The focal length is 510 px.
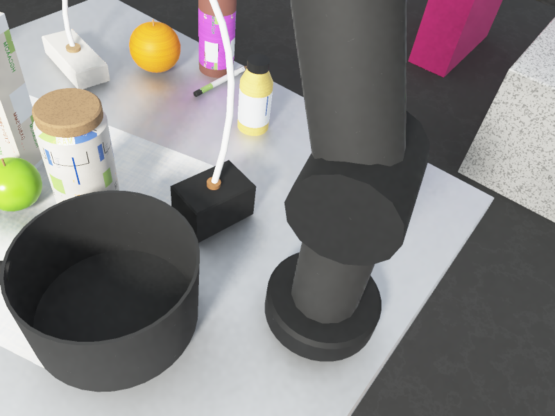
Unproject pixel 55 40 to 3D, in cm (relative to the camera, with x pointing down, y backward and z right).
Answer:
(-26.1, -79.9, -34.6)

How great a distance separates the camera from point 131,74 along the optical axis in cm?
81.3

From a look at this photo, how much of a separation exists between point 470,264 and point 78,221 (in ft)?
3.99

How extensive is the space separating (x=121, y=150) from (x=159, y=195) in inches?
3.95

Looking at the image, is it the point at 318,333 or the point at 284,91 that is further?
the point at 284,91

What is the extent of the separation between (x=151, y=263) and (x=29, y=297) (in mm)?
126

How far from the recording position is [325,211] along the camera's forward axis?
0.38m

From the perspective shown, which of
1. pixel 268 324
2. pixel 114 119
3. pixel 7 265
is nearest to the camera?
pixel 7 265

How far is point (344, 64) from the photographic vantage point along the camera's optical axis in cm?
30.8

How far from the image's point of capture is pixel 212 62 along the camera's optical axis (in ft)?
2.66

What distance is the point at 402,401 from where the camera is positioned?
46.00 inches

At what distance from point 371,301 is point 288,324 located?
0.09m

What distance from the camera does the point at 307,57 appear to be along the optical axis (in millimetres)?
320

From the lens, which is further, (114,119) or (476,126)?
(476,126)

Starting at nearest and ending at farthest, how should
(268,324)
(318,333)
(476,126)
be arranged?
1. (318,333)
2. (268,324)
3. (476,126)

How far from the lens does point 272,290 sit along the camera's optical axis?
0.53 m

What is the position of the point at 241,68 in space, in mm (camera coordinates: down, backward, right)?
(-229, -842, -59)

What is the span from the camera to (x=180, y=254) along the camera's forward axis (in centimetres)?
54.4

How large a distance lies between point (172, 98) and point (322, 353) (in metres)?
0.47

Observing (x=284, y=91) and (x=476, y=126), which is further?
(x=476, y=126)

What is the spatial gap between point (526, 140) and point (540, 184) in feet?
0.51

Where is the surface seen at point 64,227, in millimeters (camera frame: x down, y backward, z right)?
(19, -515, -215)

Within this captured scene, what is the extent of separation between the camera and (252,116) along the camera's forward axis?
0.72 metres
